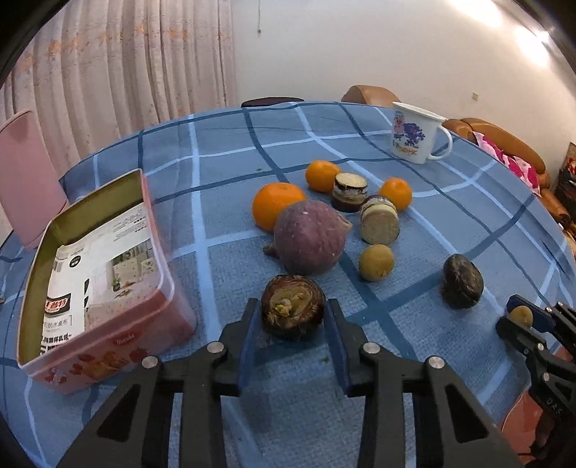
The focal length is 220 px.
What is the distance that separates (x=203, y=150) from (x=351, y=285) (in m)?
0.32

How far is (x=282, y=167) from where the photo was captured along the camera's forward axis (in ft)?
0.95

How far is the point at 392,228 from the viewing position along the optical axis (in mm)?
166

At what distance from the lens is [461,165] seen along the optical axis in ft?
1.01

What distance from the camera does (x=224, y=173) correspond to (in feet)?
0.92

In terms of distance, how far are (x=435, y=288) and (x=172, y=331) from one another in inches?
7.34

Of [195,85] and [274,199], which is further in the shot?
[195,85]

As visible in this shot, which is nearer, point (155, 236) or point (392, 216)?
point (155, 236)

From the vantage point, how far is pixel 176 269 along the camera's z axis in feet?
0.53

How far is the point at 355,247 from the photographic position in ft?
0.59

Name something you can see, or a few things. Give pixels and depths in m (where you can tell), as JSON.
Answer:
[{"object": "orange", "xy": [276, 207]}, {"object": "white mug", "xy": [415, 133], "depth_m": 0.298}, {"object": "small tan fruit", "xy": [376, 262], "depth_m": 0.141}, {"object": "purple fruit", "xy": [309, 237], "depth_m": 0.130}, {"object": "checked cloth", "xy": [202, 223], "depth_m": 0.203}, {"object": "dark brown fruit", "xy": [292, 312], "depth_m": 0.113}]

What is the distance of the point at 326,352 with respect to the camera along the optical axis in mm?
114

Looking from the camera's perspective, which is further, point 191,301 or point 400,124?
point 400,124

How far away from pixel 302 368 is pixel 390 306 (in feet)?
0.24

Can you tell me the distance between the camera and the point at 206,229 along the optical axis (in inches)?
7.70

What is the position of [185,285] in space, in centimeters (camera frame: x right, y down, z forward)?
(-7.6, 3.7, 14.9)

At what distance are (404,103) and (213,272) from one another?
108.71 inches

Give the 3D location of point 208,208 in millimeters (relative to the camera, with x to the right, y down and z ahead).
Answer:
(-83, -27, 221)
